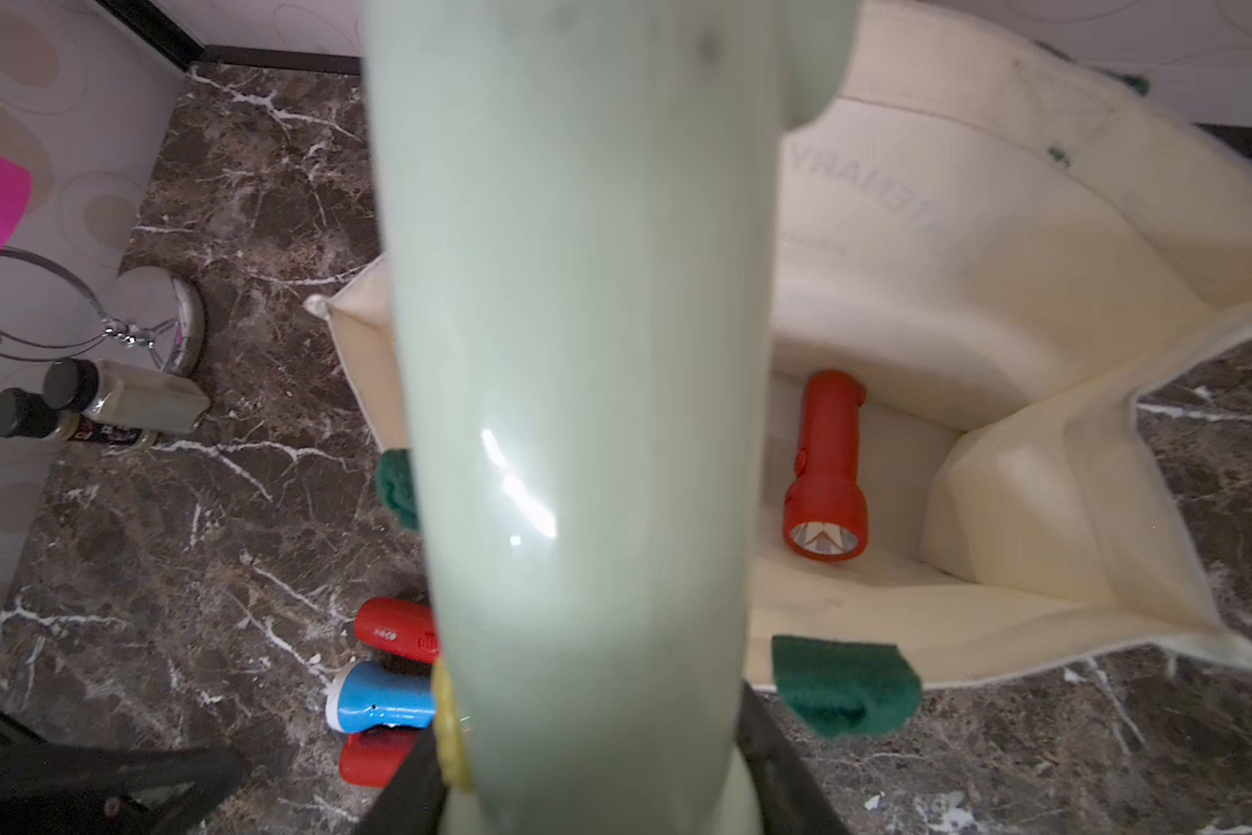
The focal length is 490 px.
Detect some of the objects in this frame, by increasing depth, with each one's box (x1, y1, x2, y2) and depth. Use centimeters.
red flashlight: [783, 370, 867, 561]; 27.2 cm
red flashlight: [354, 597, 440, 663]; 37.7 cm
spice jar: [43, 358, 211, 435]; 41.5 cm

